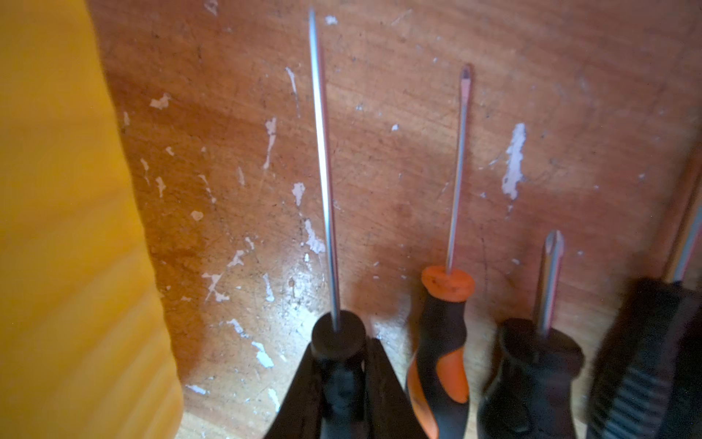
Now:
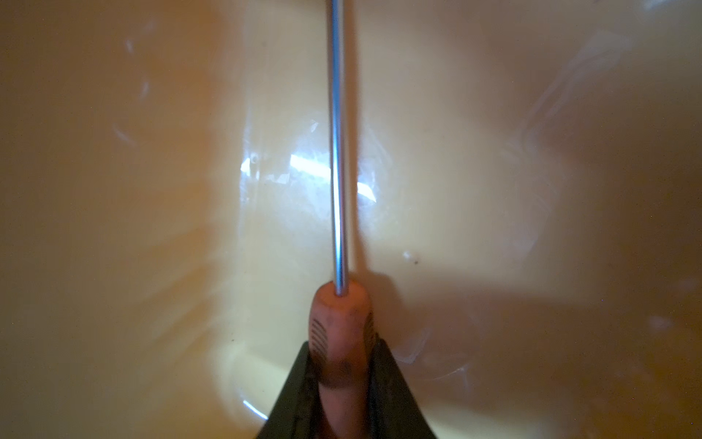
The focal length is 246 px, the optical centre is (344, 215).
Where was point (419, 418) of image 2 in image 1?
on the gripper
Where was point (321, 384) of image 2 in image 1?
moved
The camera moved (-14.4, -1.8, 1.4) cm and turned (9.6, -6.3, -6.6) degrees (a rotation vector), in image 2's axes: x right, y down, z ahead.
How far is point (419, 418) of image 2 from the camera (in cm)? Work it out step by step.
In image 1: it moves with the camera, so can't triangulate
Depth ≈ 6.0 cm
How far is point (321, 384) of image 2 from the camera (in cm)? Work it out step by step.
In image 1: it moved, so can't triangulate
Depth ≈ 7.7 cm
